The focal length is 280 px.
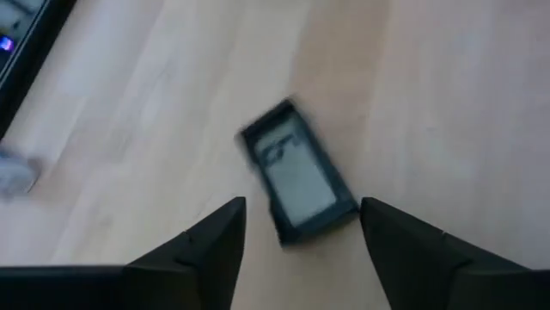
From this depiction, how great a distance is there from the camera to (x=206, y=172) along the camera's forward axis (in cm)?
15.8

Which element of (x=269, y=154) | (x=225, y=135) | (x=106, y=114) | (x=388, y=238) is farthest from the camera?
(x=106, y=114)

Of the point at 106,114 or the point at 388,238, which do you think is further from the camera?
the point at 106,114

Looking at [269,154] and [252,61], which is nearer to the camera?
[269,154]

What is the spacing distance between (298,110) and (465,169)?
78mm

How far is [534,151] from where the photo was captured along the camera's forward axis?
3.95 inches

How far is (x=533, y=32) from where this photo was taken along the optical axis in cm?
11.3

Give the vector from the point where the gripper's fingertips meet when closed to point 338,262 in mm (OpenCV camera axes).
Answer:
(15, 24, 6)

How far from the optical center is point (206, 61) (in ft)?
0.622

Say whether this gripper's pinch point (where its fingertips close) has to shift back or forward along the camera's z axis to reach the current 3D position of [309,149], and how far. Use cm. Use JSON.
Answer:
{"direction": "forward", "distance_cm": 2.4}

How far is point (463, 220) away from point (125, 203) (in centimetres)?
18.3

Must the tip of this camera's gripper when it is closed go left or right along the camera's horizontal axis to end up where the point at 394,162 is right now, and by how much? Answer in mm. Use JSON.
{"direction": "right", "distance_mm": 40}

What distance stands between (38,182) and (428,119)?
284mm

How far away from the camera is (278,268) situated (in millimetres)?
124

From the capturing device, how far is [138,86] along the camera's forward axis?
0.212 metres

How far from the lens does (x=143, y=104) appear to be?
0.665ft

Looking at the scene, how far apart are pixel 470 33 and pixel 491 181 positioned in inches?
2.69

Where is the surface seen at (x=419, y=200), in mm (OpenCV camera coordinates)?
(57, 17, 110)

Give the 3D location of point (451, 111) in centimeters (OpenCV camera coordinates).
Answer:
(7.3, -1.9, 11.6)

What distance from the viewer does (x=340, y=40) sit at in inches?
5.93

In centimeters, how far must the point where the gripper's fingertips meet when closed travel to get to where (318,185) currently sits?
2.0

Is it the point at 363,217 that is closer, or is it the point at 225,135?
the point at 363,217

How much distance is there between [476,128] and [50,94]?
342 millimetres

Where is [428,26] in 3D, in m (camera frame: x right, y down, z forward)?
(0.073, -0.063, 0.133)

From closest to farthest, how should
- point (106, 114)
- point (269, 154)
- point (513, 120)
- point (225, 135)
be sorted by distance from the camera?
point (513, 120)
point (269, 154)
point (225, 135)
point (106, 114)

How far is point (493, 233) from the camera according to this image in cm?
9.7

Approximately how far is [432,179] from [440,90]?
0.132 ft
